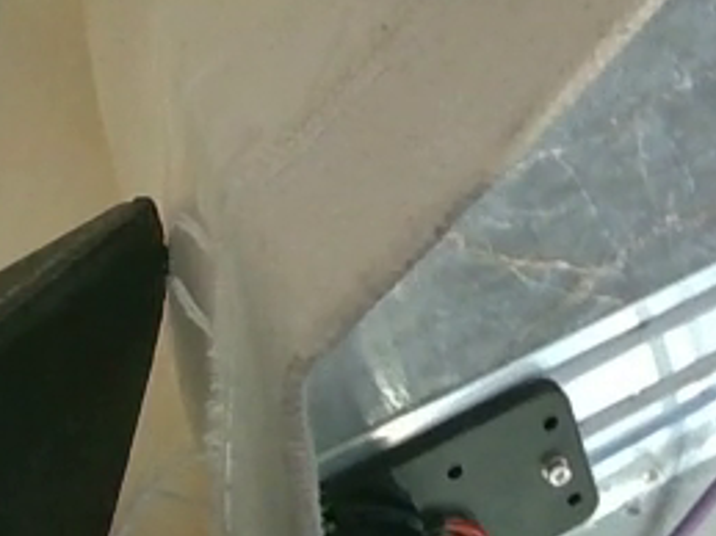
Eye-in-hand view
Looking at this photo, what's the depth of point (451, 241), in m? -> 0.377 metres or so.
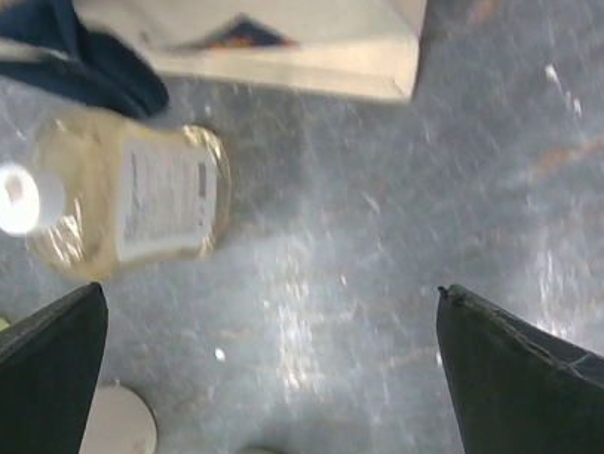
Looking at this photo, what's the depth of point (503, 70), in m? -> 0.352 metres or so.
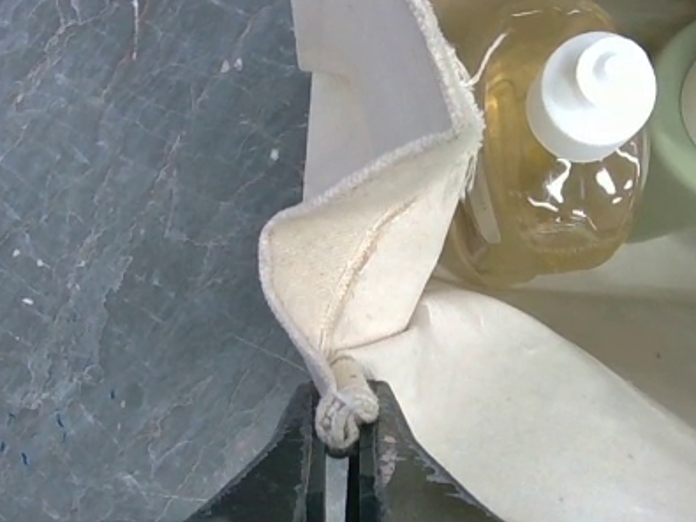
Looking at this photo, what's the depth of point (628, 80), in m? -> 0.172 metres or so.
